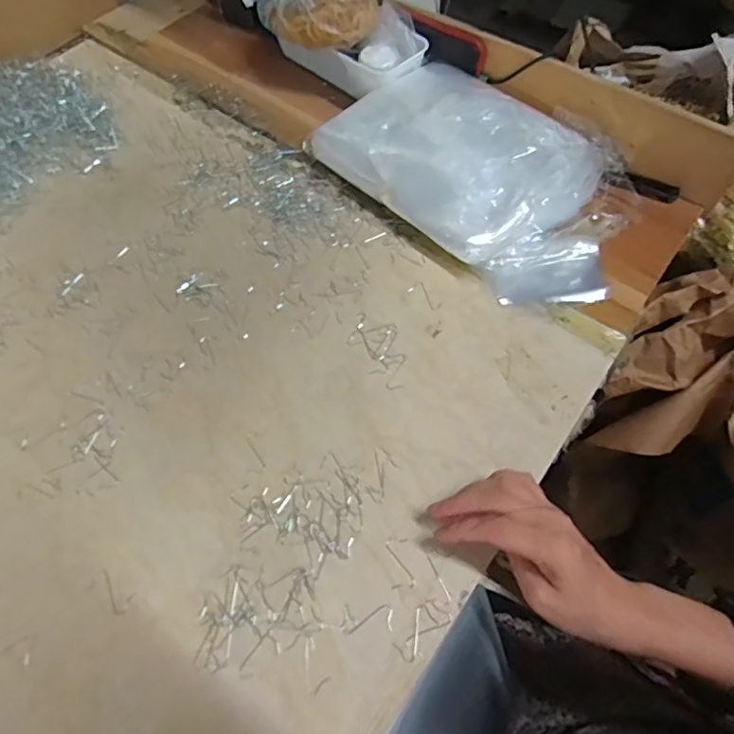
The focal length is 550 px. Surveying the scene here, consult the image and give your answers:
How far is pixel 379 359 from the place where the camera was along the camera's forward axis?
488mm

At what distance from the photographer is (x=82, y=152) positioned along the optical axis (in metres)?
0.597

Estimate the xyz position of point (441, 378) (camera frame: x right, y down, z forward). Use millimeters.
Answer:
(65, 8, 481)

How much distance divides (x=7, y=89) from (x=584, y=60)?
95.8 centimetres

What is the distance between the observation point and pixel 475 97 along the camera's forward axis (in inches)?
21.85

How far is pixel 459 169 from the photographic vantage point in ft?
1.690

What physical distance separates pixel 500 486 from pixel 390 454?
9.3 centimetres

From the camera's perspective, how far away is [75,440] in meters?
0.449

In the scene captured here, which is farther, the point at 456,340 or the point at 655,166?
the point at 655,166

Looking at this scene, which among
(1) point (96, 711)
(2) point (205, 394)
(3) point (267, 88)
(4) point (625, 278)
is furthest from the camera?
(3) point (267, 88)

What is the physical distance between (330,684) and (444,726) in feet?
0.328

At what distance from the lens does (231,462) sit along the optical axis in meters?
0.444

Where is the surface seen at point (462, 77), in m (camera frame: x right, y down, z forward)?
(0.106, -0.322, 0.577)

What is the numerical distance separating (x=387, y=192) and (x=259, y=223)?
13.8 centimetres

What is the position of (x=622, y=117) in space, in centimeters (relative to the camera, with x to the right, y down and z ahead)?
(26.4, -25.8, 54.3)

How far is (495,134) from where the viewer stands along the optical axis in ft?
1.739

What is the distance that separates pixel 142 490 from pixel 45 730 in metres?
0.151

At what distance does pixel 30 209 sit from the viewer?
565 mm

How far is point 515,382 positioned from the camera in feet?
1.564

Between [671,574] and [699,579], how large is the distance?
41 millimetres

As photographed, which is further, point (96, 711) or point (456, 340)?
point (456, 340)

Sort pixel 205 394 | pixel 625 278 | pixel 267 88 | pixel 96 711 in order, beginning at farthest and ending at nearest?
pixel 267 88 > pixel 625 278 > pixel 205 394 > pixel 96 711

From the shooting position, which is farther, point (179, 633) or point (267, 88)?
point (267, 88)
